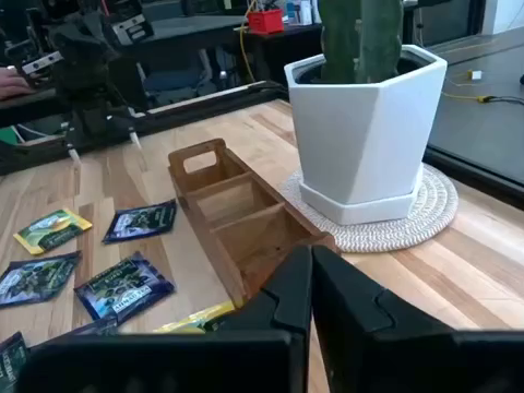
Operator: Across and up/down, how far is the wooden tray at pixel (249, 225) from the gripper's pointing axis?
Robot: left 0.040 m / down 0.073 m
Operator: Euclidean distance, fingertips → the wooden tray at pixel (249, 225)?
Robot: 0.200 m
